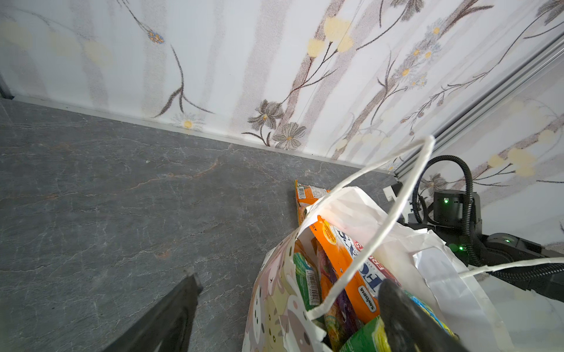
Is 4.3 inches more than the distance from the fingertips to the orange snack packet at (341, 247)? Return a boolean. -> False
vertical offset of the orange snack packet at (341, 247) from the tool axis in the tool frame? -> Down by 3.6 inches
